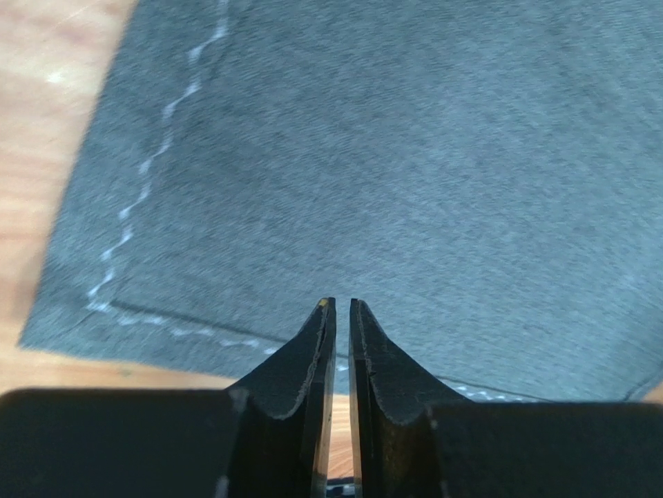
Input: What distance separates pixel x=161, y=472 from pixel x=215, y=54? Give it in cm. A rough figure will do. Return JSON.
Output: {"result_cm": 15}
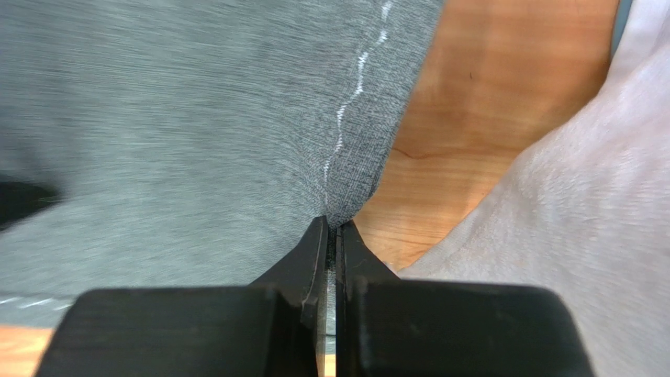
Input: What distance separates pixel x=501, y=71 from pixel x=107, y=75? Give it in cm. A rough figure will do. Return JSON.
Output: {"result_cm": 23}
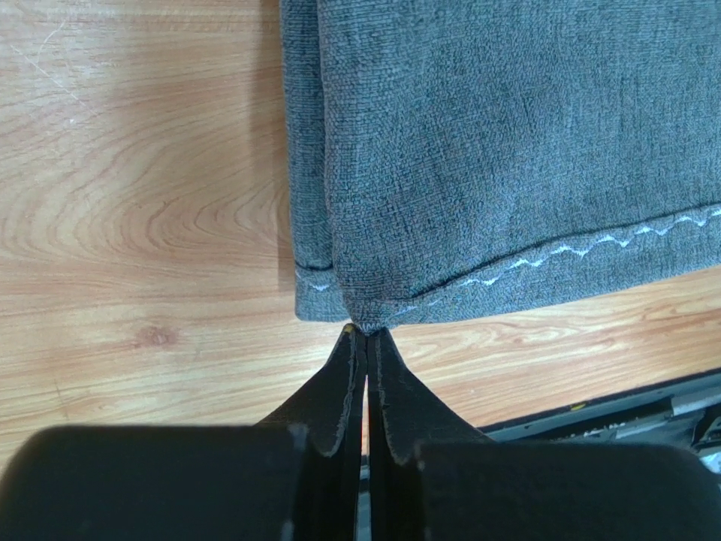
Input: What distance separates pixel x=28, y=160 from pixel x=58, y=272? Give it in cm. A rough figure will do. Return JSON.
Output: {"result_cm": 4}
